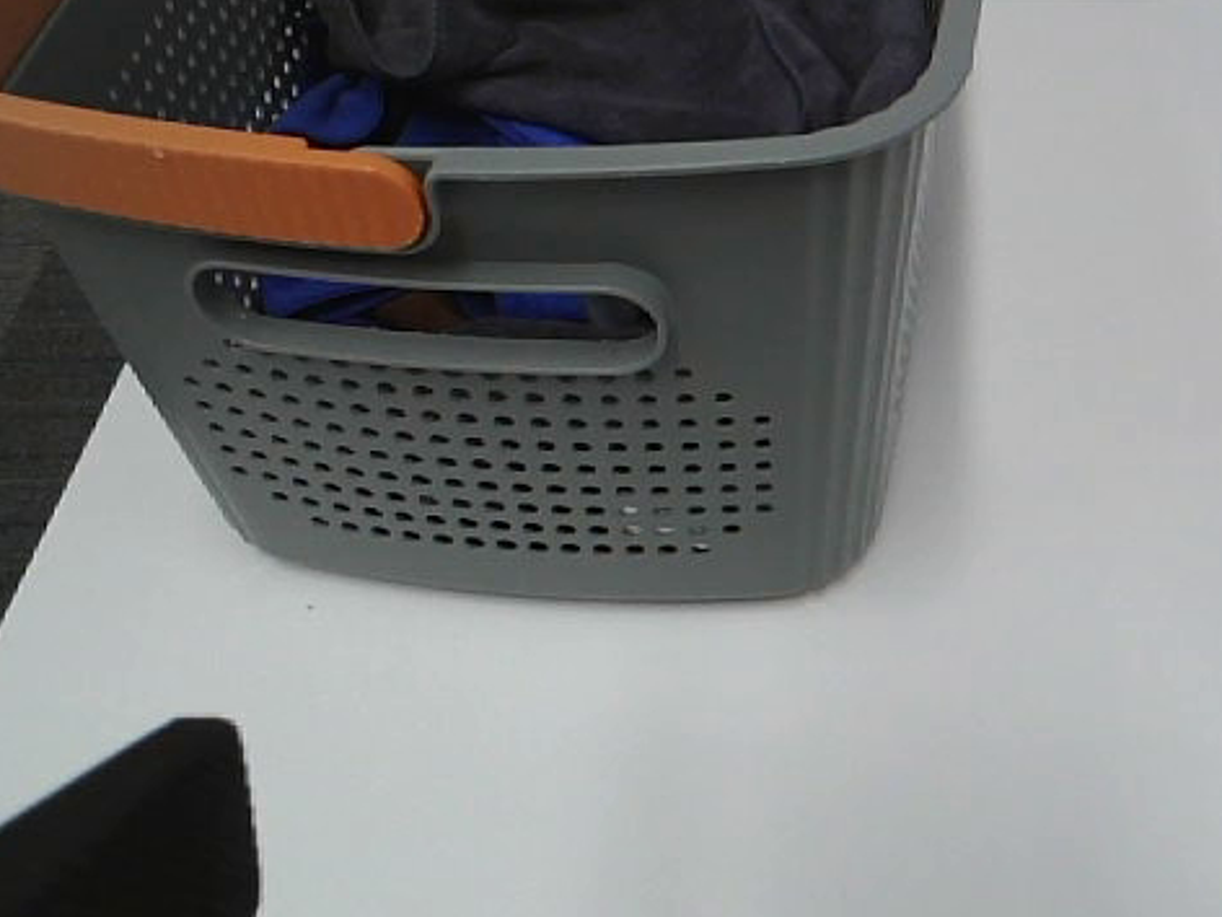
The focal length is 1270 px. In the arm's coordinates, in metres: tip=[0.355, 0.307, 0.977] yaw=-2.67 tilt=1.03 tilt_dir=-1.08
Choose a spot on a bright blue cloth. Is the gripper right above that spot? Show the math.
Bright blue cloth: pixel (363, 112)
Where the gripper would land: below the picture
Gap right in the picture ≈ -0.155 m
Gap up in the picture ≈ 0.370 m
Picture right, in the arm's axes = (cos(yaw), sin(yaw)) = (cos(-2.67), sin(-2.67)) = (-0.891, -0.454)
Picture up, in the arm's axes = (-sin(yaw), cos(yaw)) = (0.454, -0.891)
Move = gap right × picture right + gap up × picture up = -0.155 × (-0.891, -0.454) + 0.370 × (0.454, -0.891) = (0.306, -0.259) m
Goal = tip + move = (0.355, 0.307) + (0.306, -0.259) = (0.661, 0.048) m
Distance to move = √(0.306² + (-0.259)²) = 0.401 m
Lined up (within 0.02 m)? 0.401 ≥ 0.02, so no
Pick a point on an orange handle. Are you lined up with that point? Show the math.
Orange handle: pixel (169, 148)
Where the gripper would land: below the picture
Gap right in the picture ≈ -0.128 m
Gap up in the picture ≈ 0.180 m
Picture right, in the arm's axes = (cos(yaw), sin(yaw)) = (cos(-2.67), sin(-2.67)) = (-0.891, -0.454)
Picture up, in the arm's axes = (-sin(yaw), cos(yaw)) = (0.454, -0.891)
Move = gap right × picture right + gap up × picture up = -0.128 × (-0.891, -0.454) + 0.180 × (0.454, -0.891) = (0.196, -0.102) m
Goal = tip + move = (0.355, 0.307) + (0.196, -0.102) = (0.551, 0.205) m
Distance to move = √(0.196² + (-0.102)²) = 0.221 m
Lined up (within 0.02 m)? 0.221 ≥ 0.02, so no
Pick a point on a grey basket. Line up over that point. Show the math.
Grey basket: pixel (529, 449)
Where the gripper would land: below the picture
Gap right in the picture ≈ -0.067 m
Gap up in the picture ≈ 0.180 m
Picture right, in the arm's axes = (cos(yaw), sin(yaw)) = (cos(-2.67), sin(-2.67)) = (-0.891, -0.454)
Picture up, in the arm's axes = (-sin(yaw), cos(yaw)) = (0.454, -0.891)
Move = gap right × picture right + gap up × picture up = -0.067 × (-0.891, -0.454) + 0.180 × (0.454, -0.891) = (0.141, -0.130) m
Goal = tip + move = (0.355, 0.307) + (0.141, -0.130) = (0.496, 0.177) m
Distance to move = √(0.141² + (-0.130)²) = 0.192 m
Lined up before moving (within 0.02 m)? 0.192 ≥ 0.02, so no
